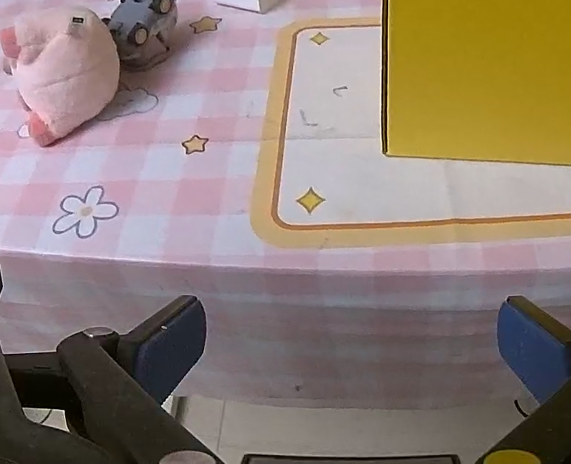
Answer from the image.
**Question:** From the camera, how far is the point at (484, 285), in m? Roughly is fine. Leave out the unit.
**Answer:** 0.26

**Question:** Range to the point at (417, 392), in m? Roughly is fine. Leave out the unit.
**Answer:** 0.34

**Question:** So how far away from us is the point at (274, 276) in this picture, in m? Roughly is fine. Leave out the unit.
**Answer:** 0.27

